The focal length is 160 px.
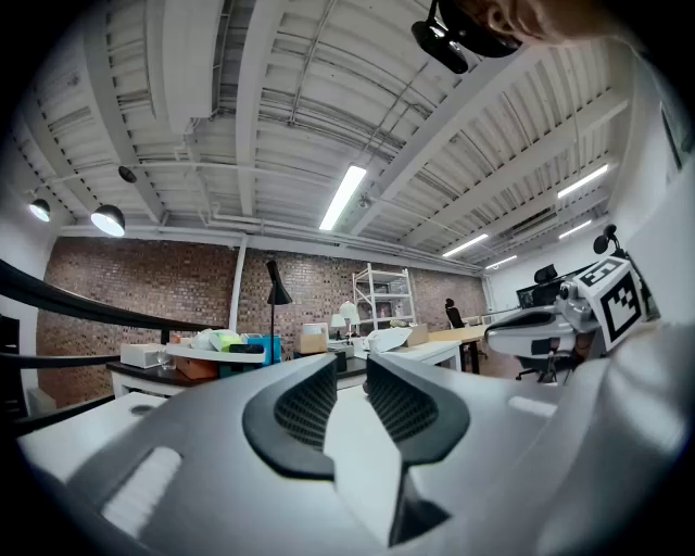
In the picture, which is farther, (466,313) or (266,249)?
(466,313)

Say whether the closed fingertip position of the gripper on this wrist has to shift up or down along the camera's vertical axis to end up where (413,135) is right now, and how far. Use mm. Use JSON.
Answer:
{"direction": "up", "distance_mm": 1750}

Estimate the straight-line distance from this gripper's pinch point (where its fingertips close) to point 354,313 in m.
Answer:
1.128

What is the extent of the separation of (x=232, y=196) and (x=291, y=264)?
5.079ft

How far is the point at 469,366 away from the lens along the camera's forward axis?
2.010 m

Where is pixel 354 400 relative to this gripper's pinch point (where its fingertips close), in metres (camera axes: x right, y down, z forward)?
(-0.001, 0.254, 0.233)

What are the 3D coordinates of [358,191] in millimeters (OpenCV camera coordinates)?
(114, -1339, 2501)

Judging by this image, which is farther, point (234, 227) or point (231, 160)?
point (234, 227)

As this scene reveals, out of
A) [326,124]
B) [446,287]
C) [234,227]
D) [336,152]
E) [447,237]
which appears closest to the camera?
[326,124]

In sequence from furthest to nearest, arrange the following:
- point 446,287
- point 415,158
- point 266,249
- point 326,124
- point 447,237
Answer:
1. point 446,287
2. point 447,237
3. point 266,249
4. point 415,158
5. point 326,124

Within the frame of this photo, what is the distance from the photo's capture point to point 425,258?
437.4 centimetres

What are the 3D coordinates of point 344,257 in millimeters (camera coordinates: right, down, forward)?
(-148, -342, 3431)

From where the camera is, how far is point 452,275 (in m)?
5.211

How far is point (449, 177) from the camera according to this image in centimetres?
219.7

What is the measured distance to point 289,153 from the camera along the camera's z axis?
5.732 feet

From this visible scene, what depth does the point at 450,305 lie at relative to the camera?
2.958 metres

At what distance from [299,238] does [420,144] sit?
254.3cm

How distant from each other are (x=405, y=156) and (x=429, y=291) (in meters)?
3.619

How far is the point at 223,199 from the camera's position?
219.0 centimetres

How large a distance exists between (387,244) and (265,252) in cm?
242.7

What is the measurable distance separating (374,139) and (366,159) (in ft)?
0.957

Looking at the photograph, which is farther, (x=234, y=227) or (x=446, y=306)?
(x=446, y=306)

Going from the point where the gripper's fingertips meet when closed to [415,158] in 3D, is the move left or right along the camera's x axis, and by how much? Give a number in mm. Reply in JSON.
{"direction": "right", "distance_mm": 733}

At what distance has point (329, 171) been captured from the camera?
2077mm

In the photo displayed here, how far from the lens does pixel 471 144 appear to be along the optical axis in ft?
5.202

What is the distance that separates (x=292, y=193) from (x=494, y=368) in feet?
13.583

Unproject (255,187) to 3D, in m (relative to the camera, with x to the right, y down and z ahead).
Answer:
(-1.479, -1.339, 2.152)
